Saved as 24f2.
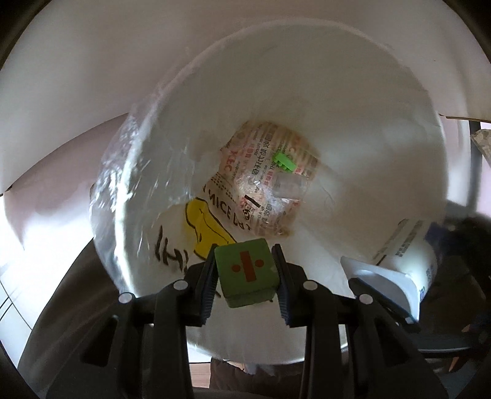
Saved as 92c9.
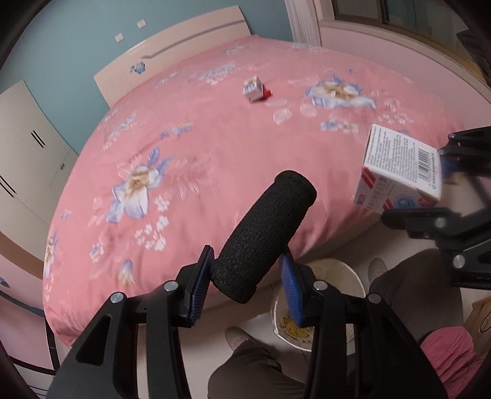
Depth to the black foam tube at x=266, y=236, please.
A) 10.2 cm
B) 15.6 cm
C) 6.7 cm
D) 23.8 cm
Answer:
A
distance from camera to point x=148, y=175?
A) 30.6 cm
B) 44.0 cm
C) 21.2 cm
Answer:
B
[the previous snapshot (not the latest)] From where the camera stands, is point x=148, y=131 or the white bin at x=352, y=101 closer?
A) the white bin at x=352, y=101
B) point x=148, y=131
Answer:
B
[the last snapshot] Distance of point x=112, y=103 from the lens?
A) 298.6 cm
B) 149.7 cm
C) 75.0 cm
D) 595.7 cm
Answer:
B
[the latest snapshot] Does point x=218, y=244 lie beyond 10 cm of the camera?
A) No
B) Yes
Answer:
B
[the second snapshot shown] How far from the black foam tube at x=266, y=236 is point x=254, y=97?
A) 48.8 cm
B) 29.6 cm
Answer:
A
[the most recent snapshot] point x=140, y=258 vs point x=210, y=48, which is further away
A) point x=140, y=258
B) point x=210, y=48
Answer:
B
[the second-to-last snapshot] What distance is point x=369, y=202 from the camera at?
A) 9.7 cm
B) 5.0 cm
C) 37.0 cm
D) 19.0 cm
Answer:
D
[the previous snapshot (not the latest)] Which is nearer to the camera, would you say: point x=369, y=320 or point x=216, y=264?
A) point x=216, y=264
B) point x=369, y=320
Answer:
B
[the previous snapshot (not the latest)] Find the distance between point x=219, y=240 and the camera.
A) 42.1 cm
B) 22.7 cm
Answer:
B
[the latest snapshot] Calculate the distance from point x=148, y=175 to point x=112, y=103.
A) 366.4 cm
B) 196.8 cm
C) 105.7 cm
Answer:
B
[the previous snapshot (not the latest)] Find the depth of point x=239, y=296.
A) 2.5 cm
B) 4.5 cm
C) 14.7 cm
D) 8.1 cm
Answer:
D
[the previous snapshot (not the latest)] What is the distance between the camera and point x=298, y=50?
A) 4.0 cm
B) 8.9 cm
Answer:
B
